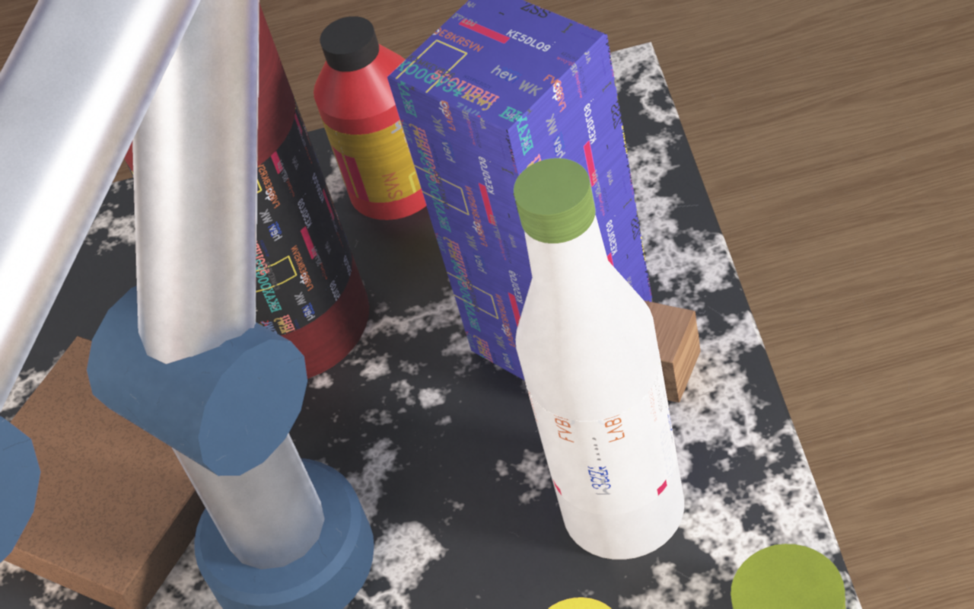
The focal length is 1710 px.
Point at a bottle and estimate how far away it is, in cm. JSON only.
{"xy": [593, 374], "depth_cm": 71.4}
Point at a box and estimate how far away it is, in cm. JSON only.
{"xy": [499, 124], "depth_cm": 73.4}
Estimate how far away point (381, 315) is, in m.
0.95
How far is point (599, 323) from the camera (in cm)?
70.3
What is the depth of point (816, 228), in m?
1.77
